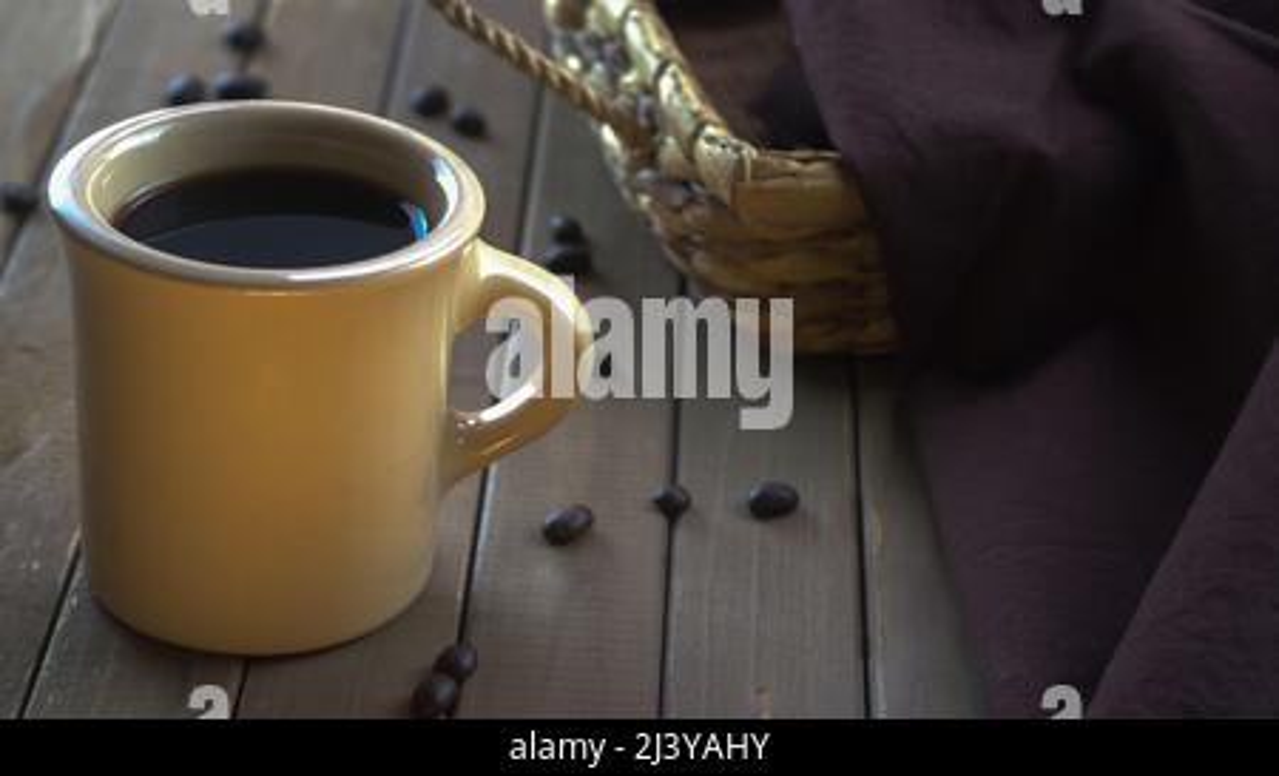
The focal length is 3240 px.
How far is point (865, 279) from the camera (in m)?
0.773
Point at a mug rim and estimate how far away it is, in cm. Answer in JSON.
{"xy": [260, 277], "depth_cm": 61.2}
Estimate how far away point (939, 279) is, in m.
0.764
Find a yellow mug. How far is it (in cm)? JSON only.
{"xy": [277, 388], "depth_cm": 62.7}
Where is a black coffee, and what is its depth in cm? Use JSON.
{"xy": [274, 220], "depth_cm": 65.1}
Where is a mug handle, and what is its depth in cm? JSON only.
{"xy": [535, 390], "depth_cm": 67.4}
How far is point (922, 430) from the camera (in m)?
0.756
